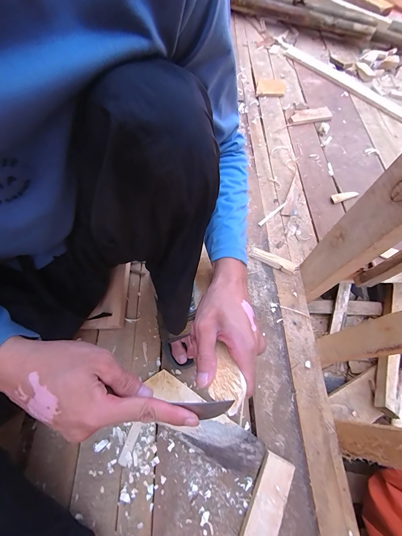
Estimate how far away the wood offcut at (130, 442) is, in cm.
47.6
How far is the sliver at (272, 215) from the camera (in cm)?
74.6
